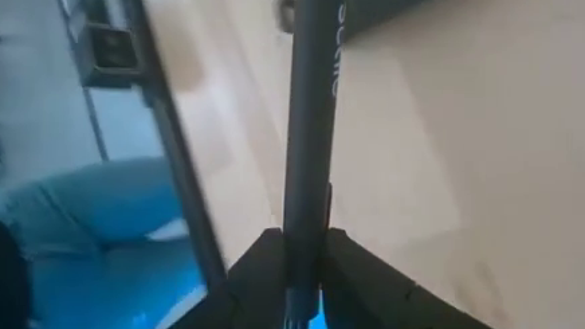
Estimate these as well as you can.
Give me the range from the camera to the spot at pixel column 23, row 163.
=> Relative to the camera, the spot at pixel column 23, row 163 sits at a depth of 9.0 ft.
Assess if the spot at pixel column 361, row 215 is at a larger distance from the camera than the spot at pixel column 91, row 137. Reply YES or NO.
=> NO
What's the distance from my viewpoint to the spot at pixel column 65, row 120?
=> Seen from the camera, the spot at pixel column 65, row 120 lies at a depth of 7.5 ft.
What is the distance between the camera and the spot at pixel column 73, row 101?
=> The photo places the spot at pixel column 73, row 101 at a depth of 7.3 ft.
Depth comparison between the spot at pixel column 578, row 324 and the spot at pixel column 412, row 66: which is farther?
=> Checking the spot at pixel column 578, row 324 against the spot at pixel column 412, row 66, the farther from the camera turns out to be the spot at pixel column 412, row 66.
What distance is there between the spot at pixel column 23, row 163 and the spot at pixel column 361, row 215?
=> From the spot at pixel column 23, row 163 to the spot at pixel column 361, row 215 it is 10.1 ft.
